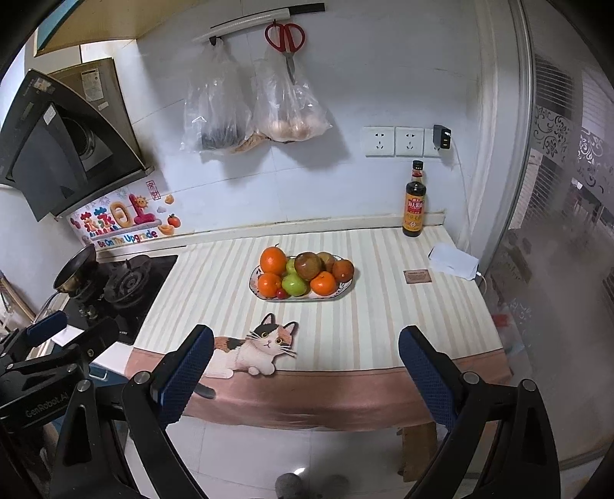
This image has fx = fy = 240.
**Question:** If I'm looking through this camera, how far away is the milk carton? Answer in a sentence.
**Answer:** The camera can't see the milk carton from here.

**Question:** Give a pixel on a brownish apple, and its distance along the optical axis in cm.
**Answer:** [308, 266], 55.8 centimeters

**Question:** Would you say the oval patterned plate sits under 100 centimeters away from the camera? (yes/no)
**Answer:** Yes

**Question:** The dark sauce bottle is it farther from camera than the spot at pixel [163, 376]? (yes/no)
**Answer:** Yes

